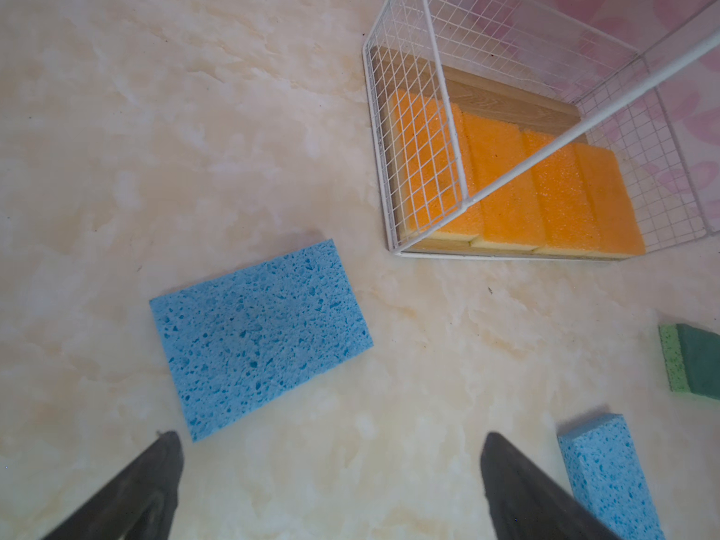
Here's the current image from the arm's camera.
1. In relation to the blue sponge at pixel [267, 325], is the orange sponge at pixel [512, 216] right or left in the image?
right
2. Looking at the gripper camera image, is the blue sponge at pixel [267, 325] narrower than 5in? Write 1 for yes and 0 for no.
1
3. In image coordinates, must the blue sponge at pixel [267, 325] move up or down to reach the orange sponge at pixel [512, 216]?
up
